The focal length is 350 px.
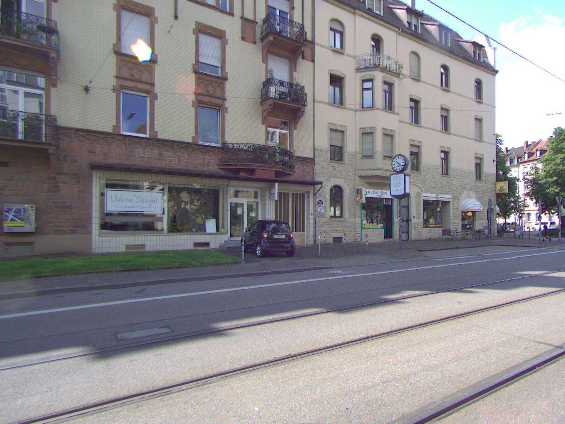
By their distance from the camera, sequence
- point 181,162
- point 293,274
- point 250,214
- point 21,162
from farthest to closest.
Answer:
point 250,214, point 181,162, point 21,162, point 293,274

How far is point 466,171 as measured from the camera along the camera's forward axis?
29.6 m

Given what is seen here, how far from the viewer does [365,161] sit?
2256 centimetres

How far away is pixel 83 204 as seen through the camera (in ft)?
50.1

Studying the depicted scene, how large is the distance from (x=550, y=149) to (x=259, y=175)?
1736 inches

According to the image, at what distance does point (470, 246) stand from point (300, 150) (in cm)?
1219

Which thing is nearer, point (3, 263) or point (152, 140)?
point (3, 263)

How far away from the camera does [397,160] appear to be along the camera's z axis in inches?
749

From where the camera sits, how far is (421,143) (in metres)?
26.5

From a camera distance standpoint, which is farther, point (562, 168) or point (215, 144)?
point (562, 168)

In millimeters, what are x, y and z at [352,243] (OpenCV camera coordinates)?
(4217, 1792, 20545)

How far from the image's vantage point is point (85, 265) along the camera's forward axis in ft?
34.1

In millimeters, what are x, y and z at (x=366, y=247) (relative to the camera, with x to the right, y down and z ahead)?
(4550, 1859, 18540)

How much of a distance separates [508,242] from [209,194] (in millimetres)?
21358

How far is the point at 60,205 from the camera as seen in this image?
1489 cm

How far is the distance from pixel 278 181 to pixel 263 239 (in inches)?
238

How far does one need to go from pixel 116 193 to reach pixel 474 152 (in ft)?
95.0

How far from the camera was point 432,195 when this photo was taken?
26947 millimetres

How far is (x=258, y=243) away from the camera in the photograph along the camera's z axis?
14653mm

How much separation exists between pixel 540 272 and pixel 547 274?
28 cm

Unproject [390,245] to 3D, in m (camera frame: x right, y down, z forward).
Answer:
(6.27, 1.84, 19.80)

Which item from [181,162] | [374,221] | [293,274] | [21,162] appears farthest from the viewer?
[374,221]

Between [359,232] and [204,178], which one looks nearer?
[204,178]
